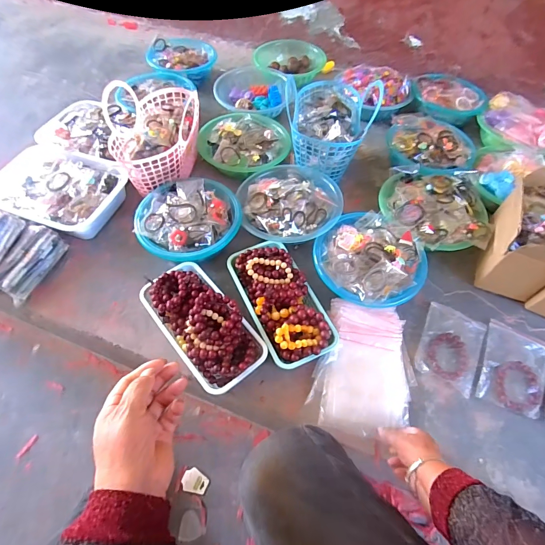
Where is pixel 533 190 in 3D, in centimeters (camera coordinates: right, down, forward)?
(52.9, -16.7, 69.7)

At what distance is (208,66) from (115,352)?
964 mm

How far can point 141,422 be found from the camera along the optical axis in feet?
0.978

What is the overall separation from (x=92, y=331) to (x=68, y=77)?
97.8 cm

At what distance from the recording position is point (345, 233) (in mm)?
716

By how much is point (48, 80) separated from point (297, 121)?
2.981 feet

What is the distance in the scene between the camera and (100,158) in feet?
2.730

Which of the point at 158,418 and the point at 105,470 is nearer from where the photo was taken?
the point at 105,470

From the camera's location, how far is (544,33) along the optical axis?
1.004 meters

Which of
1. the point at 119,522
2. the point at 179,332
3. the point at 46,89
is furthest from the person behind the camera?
the point at 46,89

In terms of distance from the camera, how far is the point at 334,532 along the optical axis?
1.093 ft

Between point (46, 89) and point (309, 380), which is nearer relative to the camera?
point (309, 380)

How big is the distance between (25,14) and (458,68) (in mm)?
1720

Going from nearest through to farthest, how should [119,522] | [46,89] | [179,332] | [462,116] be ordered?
[119,522] < [179,332] < [462,116] < [46,89]

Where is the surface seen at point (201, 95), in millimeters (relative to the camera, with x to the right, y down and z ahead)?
(-232, -580, 1127)

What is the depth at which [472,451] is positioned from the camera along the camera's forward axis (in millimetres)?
581

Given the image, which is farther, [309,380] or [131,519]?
[309,380]

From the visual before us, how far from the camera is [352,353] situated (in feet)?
2.123

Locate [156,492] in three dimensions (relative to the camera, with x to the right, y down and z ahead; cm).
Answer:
(-9.6, 18.3, 28.5)

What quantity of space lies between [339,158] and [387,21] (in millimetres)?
648

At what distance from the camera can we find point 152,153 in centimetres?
75.1

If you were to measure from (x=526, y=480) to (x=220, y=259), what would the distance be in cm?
66.6

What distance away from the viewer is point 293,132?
0.802 meters
